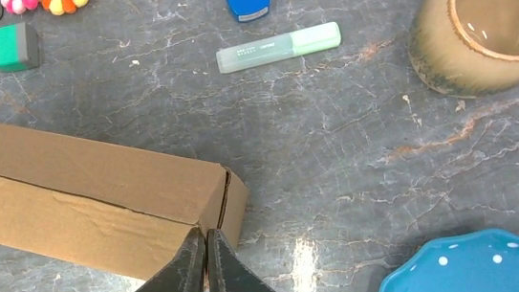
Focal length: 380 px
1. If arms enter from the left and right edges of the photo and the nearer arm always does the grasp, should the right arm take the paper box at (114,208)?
No
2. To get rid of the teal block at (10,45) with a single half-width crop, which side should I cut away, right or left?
Left
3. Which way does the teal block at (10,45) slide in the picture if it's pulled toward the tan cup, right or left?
Right
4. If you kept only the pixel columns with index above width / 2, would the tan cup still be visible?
Yes
